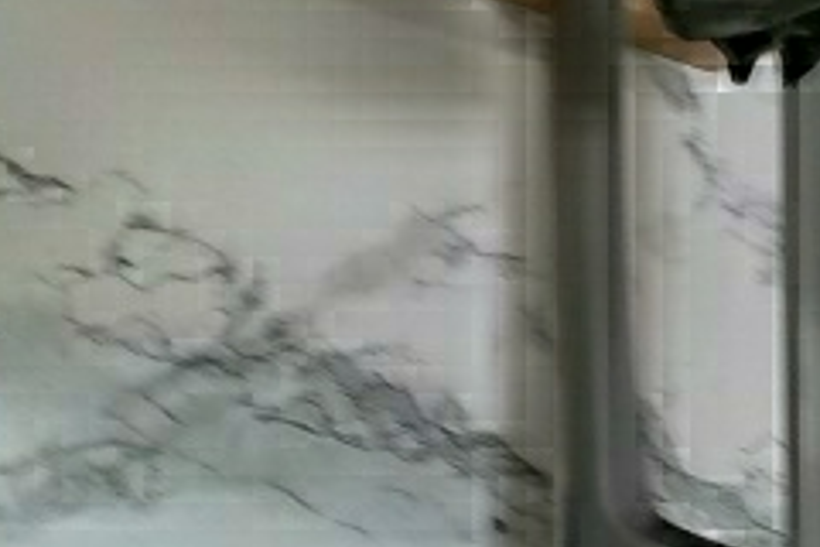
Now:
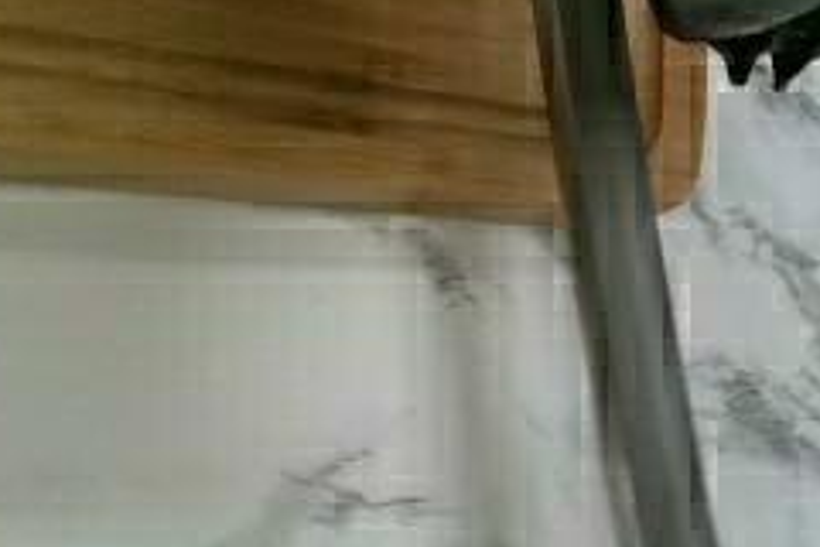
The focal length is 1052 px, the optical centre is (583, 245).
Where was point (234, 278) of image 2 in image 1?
[396, 32]
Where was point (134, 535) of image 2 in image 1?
[293, 228]
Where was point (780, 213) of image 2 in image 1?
out of view
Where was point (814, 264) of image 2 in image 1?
out of view
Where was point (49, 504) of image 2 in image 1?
[229, 185]
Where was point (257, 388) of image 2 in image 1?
[404, 131]
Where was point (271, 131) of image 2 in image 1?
out of view
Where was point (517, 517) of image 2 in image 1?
hidden
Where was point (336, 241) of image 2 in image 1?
[483, 20]
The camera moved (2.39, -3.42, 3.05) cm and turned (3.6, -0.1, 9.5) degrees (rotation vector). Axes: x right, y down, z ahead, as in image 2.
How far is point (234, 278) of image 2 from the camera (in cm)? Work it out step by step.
Same point in image 1: (396, 32)
Lens distortion: small
Corrected for the turn = (396, 32) rotated by (-3.6, 0.1, -9.5) degrees = (373, 133)
Parallax in y = 133 − 278 = -145 px
Pixels from centre = 133 − 245 = -112 px
Depth = (focal length × move down − pixels from centre × move ahead) / parallax = (1052 × (-3.42) − (-112) × 3.05) / (-145) = (-3597.84 − (-341.6)) / (-145) = -3256.24 / (-145) = 22.5 cm
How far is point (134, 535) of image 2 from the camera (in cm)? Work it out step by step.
Same point in image 1: (293, 228)
Lens distortion: small
Corrected for the turn = (293, 228) rotated by (-3.6, 0.1, -9.5) degrees = (301, 342)
Parallax in y = 342 − 535 = -193 px
Pixels from centre = 342 − 245 = 97 px
Depth = (focal length × move down − pixels from centre × move ahead) / parallax = (1052 × (-3.42) − 97 × 3.05) / (-193) = (-3597.84 − 295.85) / (-193) = -3893.69 / (-193) = 20.2 cm
